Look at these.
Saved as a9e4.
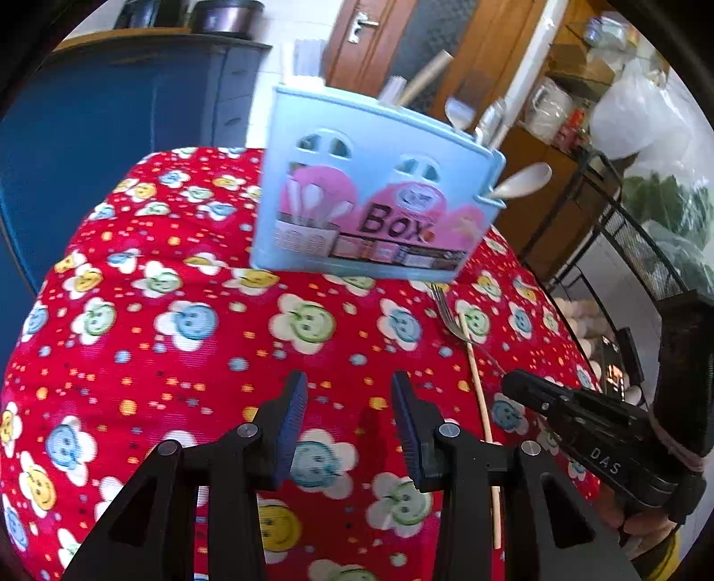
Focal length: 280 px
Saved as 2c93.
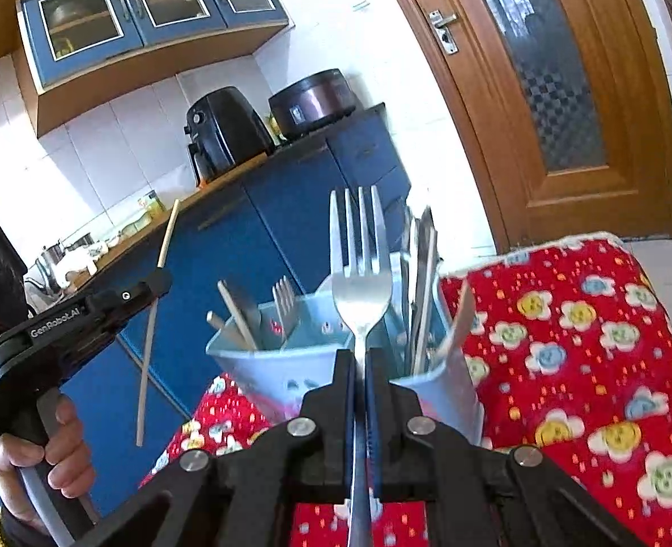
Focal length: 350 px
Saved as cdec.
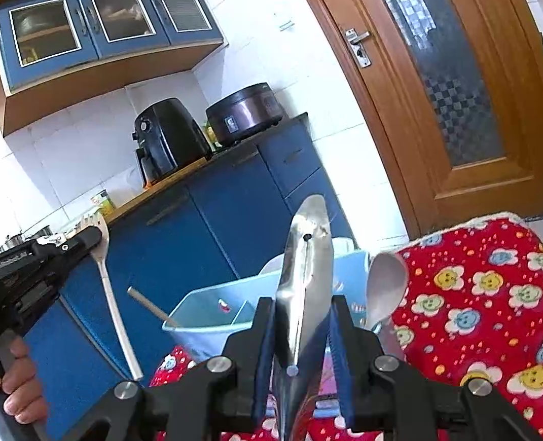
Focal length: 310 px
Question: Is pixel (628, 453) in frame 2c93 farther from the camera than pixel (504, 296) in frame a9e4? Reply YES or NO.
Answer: NO.

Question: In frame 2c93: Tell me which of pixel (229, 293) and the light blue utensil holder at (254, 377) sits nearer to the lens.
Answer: light blue utensil holder at (254, 377)

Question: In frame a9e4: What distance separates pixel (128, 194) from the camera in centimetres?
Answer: 22.1

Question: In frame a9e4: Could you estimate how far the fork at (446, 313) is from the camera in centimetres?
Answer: 22.3

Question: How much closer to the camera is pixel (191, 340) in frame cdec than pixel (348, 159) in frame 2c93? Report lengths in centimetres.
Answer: 90.9

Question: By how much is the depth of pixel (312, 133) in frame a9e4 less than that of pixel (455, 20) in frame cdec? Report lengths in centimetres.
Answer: 73.2

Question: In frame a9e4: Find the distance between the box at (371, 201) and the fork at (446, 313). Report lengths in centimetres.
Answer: 11.4

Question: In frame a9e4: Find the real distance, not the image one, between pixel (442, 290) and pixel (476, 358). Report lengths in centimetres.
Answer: 6.6

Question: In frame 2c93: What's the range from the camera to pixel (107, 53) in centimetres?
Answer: 70.8

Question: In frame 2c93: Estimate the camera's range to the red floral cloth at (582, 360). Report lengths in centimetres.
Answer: 23.7

